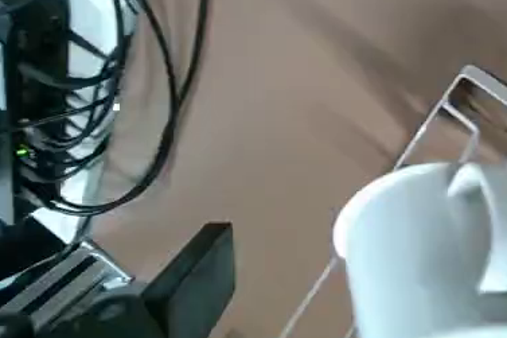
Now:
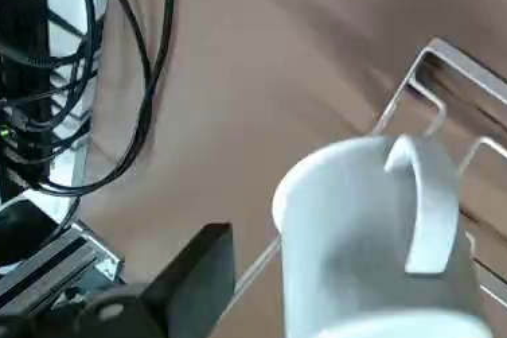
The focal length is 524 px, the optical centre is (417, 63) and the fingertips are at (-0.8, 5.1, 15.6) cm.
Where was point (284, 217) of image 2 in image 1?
[349, 242]
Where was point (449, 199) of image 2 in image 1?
out of view
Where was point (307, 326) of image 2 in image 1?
out of view
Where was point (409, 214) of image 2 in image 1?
[478, 237]
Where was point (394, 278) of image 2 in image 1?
[466, 297]
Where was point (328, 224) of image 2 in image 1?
[399, 249]
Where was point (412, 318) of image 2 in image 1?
[485, 333]
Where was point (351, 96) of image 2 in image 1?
[383, 120]
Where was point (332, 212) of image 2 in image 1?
[402, 237]
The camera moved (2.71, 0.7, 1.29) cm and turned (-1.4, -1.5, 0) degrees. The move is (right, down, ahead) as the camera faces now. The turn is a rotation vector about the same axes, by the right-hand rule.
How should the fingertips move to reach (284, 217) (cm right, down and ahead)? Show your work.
In image 1: (349, 242)
Lens distortion: small
Without the rotation = (349, 242) rotated by (1.4, 1.5, 0) degrees = (363, 227)
Shift in x = 363 - 284 = 79 px
Pixels from centre = 363 - 417 = -54 px
Depth = (focal length * move right - pixels from centre * move ahead) / shift = (524 * 2.71 - (-54) * 1.29) / 79 = (1420.04 - (-69.66)) / 79 = 1489.7 / 79 = 18.9 cm
Right of the camera = (x - centre x) * depth / focal length = (284 - 417) * 18.9 / 524 = -4.8 cm
Down from the camera = (y - centre y) * depth / focal length = (217 - 63) * 18.9 / 524 = 5.6 cm
Offset = (right, down, depth) - fingertips = (-4.8, 5.6, 18.9) - (-0.8, 5.1, 15.6) = (-4.0, 0.5, 3.3) cm
Between the fingers? no
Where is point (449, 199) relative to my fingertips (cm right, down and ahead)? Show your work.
In image 1: out of view, so can't triangulate
Depth: about 15.2 cm
Right of the camera = (x - centre x) * depth / focal length = (449 - 417) * 15.2 / 524 = 0.9 cm
Down from the camera = (y - centre y) * depth / focal length = (199 - 63) * 15.2 / 524 = 3.9 cm
Offset = (right, down, depth) - fingertips = (0.9, 3.9, 15.2) - (-0.8, 5.1, 15.6) = (1.7, -1.2, -0.4) cm
Between the fingers? maybe
